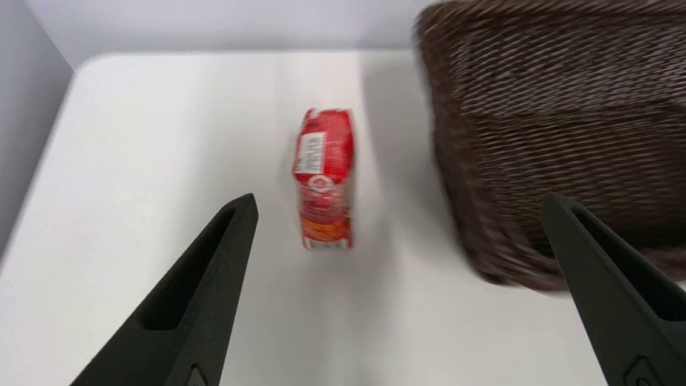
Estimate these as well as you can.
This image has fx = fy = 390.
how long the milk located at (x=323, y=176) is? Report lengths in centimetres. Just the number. 8.8
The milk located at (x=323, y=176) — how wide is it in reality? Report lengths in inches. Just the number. 1.2
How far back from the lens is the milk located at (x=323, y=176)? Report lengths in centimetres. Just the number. 20.8
